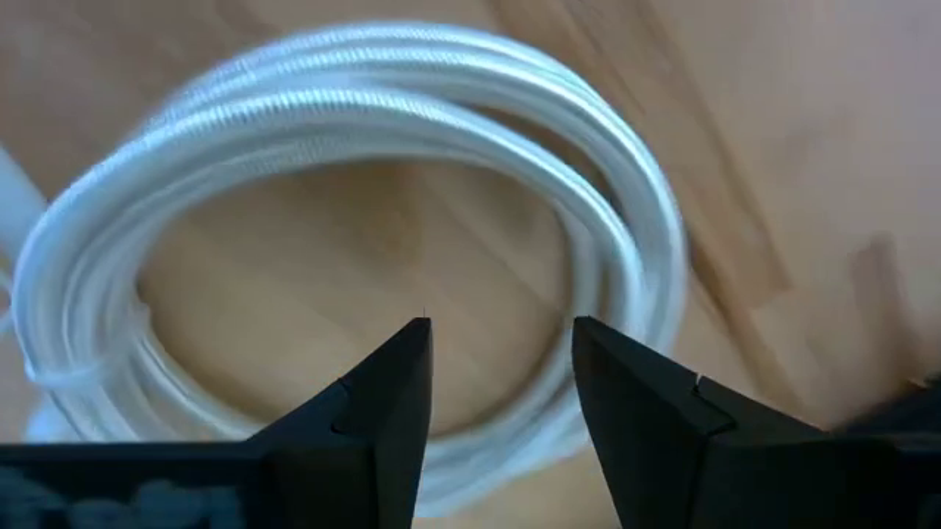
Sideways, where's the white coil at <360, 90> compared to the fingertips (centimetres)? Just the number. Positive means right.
-3.0
